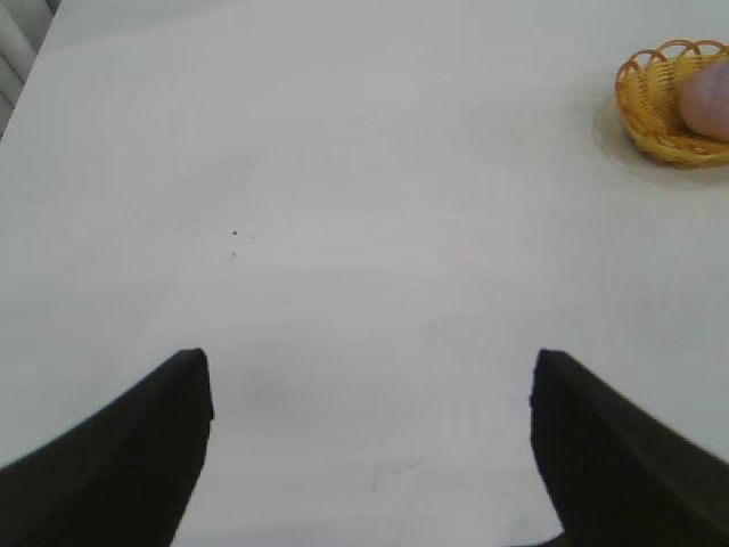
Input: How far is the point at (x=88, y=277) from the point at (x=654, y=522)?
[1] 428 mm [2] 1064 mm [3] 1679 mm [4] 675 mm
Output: [1]
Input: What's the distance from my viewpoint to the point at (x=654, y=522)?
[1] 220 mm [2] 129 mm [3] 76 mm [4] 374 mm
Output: [3]
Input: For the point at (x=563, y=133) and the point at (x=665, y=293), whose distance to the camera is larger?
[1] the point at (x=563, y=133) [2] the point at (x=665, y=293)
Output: [1]
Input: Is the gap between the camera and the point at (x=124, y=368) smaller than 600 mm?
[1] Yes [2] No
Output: [1]
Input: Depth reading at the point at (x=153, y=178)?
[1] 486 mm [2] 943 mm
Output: [1]
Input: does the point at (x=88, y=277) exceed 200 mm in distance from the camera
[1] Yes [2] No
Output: [1]
